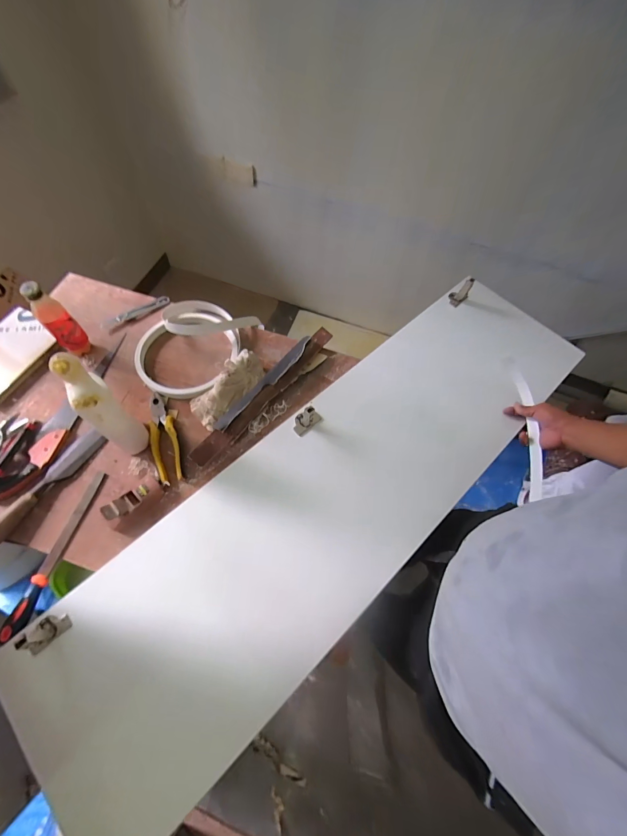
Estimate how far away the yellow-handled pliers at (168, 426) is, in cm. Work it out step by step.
Edges: (159, 394), (168, 486)
True size across the view ≈ 19.1 cm
Apparent size = √((168 - 159)² + (486 - 394)²) = 92 px
Focal length ≈ 350 px
Distance = focal length × true size / apparent size = 350 × 19.1 / 92 = 72.7 cm
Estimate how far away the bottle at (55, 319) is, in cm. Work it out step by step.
Edges: (23, 282), (87, 354)
True size across the view ≈ 20.2 cm
Apparent size = √((87 - 23)² + (354 - 282)²) = 96 px
Distance = focal length × true size / apparent size = 350 × 20.2 / 96 = 73.6 cm
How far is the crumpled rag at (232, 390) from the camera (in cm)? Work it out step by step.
Edges: (256, 356), (199, 420)
True size across the view ≈ 18.8 cm
Apparent size = √((256 - 199)² + (420 - 356)²) = 86 px
Distance = focal length × true size / apparent size = 350 × 18.8 / 86 = 76.5 cm
